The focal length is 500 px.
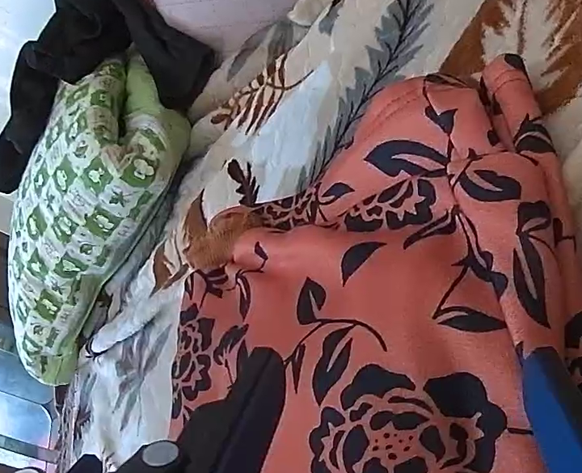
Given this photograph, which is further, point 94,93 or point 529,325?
point 94,93

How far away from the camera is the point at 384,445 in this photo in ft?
0.464

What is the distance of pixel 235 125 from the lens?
0.520 m

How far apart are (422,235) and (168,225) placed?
1.494 ft

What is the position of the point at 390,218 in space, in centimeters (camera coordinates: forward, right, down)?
(20.1, 4.1, -0.7)

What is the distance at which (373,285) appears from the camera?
0.572ft

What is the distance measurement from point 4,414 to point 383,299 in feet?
3.999

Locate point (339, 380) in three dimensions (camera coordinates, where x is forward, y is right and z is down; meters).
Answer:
(0.167, 0.015, 0.050)

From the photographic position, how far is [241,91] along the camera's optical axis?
21.31 inches

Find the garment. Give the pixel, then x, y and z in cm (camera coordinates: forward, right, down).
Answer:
[390, 300], at (16.4, 3.3, 2.2)

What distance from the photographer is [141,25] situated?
1.862ft

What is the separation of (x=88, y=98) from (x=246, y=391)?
1.920ft

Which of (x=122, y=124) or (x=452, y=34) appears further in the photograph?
(x=122, y=124)

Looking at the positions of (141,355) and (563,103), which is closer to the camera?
(563,103)

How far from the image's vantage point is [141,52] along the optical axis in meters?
0.591

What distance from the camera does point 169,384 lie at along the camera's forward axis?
1.412 ft

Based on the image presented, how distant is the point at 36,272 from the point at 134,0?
0.381 m

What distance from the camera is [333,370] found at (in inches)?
6.71
